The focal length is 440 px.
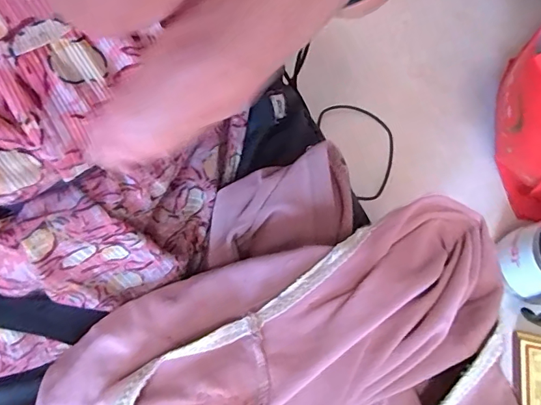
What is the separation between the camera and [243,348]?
0.24m

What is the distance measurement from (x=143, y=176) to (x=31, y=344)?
5.13 inches

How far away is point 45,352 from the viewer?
0.29 metres

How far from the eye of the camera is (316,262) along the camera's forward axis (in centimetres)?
24.0

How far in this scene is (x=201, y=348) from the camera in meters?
0.24

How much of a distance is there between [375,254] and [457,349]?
0.186 ft

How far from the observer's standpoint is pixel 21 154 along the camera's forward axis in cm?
16.9

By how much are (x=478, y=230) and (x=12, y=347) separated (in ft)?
0.94

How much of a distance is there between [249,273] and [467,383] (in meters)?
0.12

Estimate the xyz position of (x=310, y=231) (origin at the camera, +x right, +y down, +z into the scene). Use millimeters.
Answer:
(25, 16, 284)

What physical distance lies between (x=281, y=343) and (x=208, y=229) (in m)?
0.10

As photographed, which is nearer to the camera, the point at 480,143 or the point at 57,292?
the point at 57,292

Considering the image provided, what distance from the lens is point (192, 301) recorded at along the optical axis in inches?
10.19

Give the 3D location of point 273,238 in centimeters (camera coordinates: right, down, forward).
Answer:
(0.1, 2.1, 29.1)

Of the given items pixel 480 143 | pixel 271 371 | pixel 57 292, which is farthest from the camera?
pixel 480 143

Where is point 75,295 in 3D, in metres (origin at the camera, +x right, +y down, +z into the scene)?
(-0.108, 0.049, 0.256)

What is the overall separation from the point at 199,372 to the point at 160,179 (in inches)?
3.99

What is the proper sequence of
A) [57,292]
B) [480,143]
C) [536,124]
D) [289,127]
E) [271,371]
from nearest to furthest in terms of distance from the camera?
[271,371]
[57,292]
[289,127]
[536,124]
[480,143]

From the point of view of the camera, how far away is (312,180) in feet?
0.93

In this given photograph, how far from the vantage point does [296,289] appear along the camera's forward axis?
9.26 inches

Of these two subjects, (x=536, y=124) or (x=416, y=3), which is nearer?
(x=536, y=124)

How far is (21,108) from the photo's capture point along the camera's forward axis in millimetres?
154
